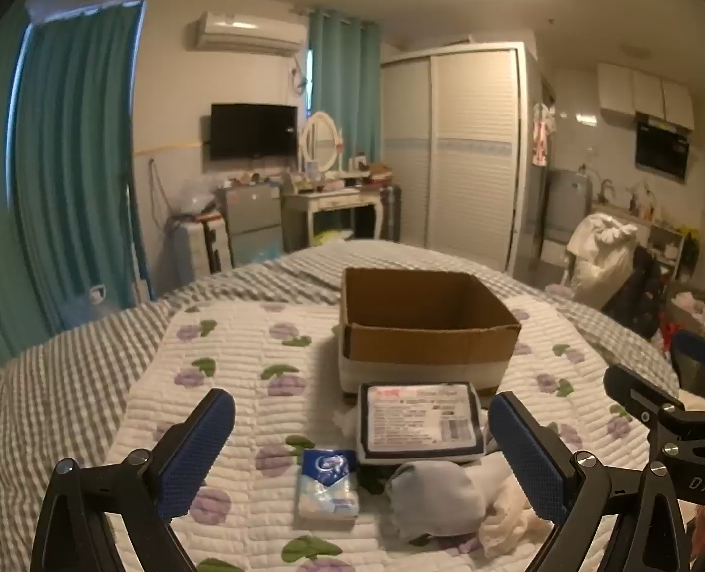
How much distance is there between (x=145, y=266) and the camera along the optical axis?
1754 mm

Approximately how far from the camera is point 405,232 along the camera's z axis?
9.745 feet

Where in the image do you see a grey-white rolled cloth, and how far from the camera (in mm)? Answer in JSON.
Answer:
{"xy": [436, 498], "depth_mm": 194}

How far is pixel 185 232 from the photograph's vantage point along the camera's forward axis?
5.215ft

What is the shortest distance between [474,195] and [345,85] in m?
1.517

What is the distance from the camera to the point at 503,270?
91.05 inches

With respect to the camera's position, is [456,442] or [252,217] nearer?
[456,442]

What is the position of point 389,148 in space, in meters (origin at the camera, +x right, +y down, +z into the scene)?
(0.363, -1.378, 2.827)

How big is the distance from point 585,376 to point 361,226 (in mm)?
2501

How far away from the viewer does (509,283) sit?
660 mm

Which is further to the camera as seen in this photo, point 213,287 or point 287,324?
point 213,287

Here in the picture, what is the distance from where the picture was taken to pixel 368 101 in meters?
2.610

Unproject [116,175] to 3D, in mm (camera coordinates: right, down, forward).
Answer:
(-1563, -768, 1491)

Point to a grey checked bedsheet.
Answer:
(39, 379)

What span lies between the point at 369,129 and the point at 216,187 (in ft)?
5.474

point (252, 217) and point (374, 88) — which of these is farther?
point (374, 88)

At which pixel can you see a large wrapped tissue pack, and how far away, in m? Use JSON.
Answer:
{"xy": [419, 422], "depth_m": 0.253}

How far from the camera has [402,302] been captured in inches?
19.43

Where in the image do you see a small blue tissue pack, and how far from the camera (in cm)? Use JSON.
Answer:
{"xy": [328, 484], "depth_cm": 22.9}

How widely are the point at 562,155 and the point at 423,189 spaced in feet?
6.455

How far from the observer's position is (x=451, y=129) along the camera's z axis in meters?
2.274
